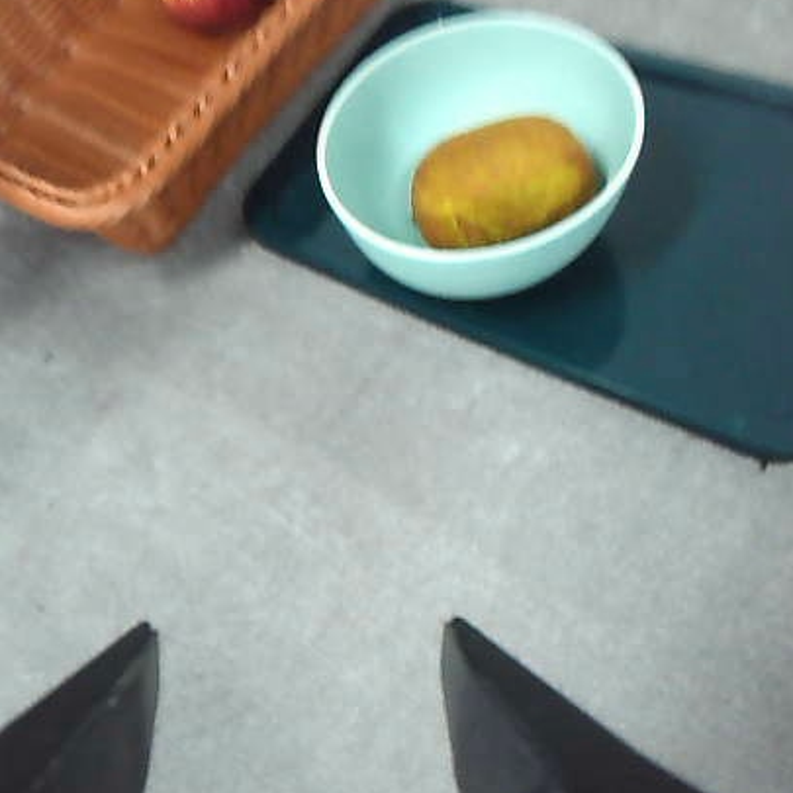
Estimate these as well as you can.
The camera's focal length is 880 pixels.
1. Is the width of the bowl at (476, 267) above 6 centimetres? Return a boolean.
True
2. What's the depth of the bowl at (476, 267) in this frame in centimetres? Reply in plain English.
I'd say 31.9 centimetres.
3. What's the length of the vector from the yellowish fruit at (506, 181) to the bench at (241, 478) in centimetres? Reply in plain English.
They're about 15.4 centimetres apart.
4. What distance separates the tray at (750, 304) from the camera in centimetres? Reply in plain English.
About 33.5 centimetres.
